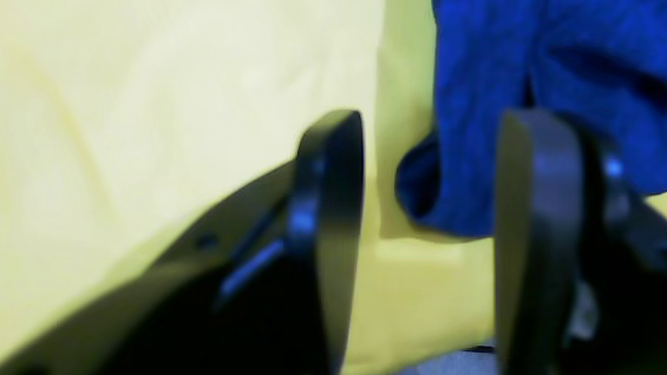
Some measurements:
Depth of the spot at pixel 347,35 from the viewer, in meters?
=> roughly 0.173 m
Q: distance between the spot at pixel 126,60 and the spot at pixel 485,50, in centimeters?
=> roughly 8.6 cm
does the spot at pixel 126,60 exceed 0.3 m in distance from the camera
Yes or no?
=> no
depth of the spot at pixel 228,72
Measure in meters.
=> roughly 0.165 m
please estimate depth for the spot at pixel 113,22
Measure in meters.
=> roughly 0.158 m
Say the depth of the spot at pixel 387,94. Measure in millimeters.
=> roughly 177 mm
